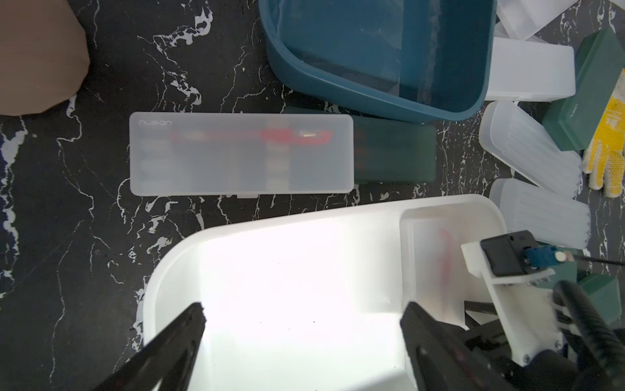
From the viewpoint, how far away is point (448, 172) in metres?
0.313

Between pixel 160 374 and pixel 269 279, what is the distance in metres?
0.167

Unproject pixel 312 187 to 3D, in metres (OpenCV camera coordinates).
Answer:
(0.006, -0.002, 0.199)

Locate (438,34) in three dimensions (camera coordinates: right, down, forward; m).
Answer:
(0.179, -0.196, 0.293)

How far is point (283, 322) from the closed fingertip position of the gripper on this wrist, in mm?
163

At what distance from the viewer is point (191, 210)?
0.220 meters

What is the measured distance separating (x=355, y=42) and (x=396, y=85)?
0.240 ft

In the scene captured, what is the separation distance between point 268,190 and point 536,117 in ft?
1.496

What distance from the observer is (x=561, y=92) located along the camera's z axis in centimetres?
31.8

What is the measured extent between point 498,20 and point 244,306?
500 mm

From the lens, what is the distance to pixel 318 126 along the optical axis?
0.652 ft

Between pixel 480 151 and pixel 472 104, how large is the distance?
13.6 centimetres

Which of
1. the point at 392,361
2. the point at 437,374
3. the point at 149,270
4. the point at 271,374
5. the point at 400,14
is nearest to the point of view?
the point at 437,374

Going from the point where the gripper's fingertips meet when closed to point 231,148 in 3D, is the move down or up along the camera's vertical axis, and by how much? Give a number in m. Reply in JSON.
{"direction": "up", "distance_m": 0.085}

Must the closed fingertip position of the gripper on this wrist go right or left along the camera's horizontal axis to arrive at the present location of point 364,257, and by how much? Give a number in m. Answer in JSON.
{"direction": "right", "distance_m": 0.066}

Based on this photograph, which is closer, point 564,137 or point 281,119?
point 281,119

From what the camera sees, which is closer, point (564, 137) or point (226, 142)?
point (226, 142)

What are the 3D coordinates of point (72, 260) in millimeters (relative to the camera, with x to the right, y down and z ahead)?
(-204, 58, 192)

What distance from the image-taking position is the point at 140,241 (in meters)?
0.206

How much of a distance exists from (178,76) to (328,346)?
1.024 feet

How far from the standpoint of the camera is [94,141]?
0.197 m

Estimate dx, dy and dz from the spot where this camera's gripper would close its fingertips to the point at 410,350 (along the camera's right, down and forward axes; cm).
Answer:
(4.6, 1.6, 0.2)

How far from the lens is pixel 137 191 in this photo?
184mm

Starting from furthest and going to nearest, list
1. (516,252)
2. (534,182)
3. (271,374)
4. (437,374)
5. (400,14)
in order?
1. (534,182)
2. (400,14)
3. (271,374)
4. (516,252)
5. (437,374)

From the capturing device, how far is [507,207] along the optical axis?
0.324m

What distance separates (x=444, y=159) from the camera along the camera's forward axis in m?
0.311
